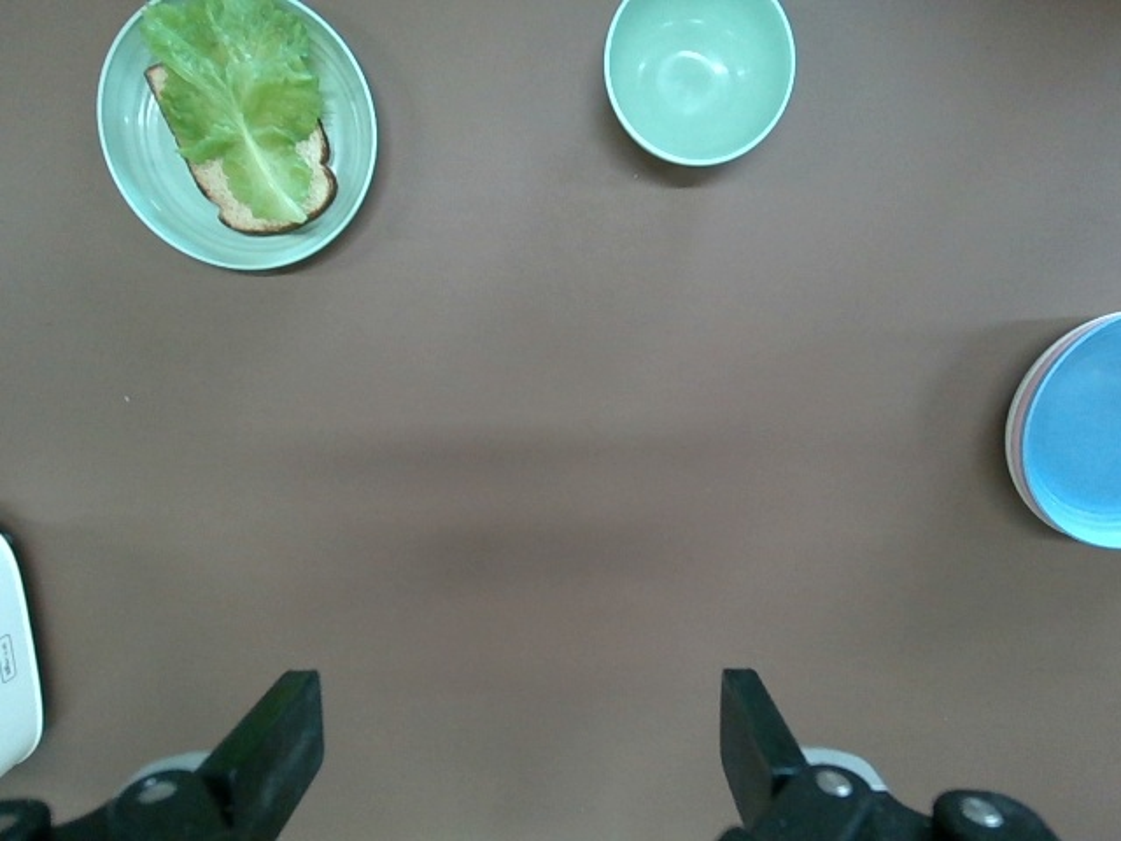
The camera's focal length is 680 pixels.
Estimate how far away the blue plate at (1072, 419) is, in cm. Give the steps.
True size: about 15.6 cm
Edges: (1070, 346), (1070, 535)
Size in pixels = 535 - 346 = 189 px
Distance = focal length * true size / size in pixels = 680 * 15.6 / 189 = 56.1 cm
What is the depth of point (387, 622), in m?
0.593
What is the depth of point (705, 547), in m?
0.591
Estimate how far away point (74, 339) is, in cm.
54.0
